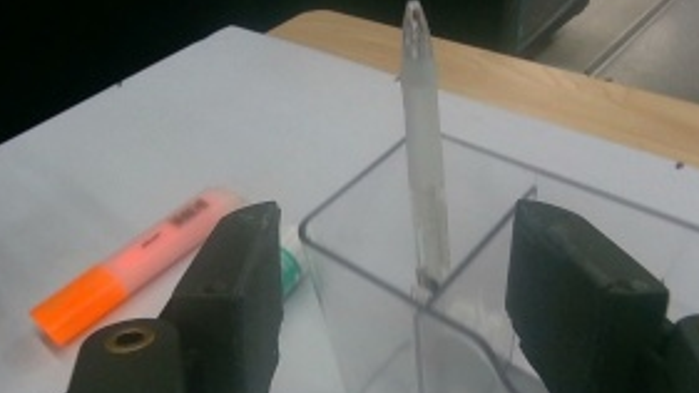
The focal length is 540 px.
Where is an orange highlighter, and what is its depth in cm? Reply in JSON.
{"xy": [130, 269], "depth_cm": 27.4}
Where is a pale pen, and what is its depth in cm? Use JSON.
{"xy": [426, 175], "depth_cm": 17.1}
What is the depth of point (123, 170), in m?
0.363
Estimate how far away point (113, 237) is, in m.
0.315
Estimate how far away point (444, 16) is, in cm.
141.3
